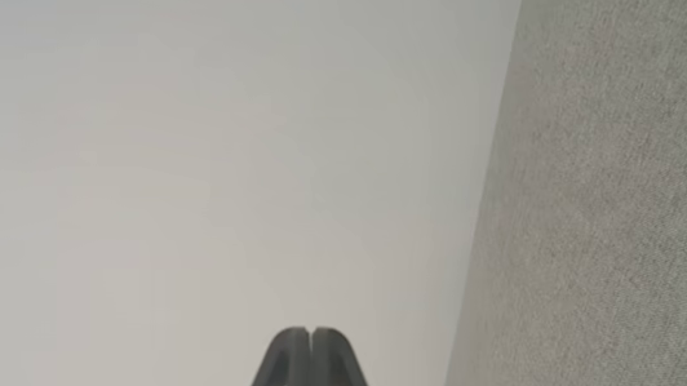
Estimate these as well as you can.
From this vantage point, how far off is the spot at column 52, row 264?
21.9 in.
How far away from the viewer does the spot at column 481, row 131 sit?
23.0 in.
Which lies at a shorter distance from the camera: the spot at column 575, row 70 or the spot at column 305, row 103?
The spot at column 575, row 70.
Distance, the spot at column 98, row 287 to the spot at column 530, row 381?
16.0 in.
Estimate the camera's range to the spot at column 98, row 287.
22.4 in.
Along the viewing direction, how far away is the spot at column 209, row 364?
24.2 in.
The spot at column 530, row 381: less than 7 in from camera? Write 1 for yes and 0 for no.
0
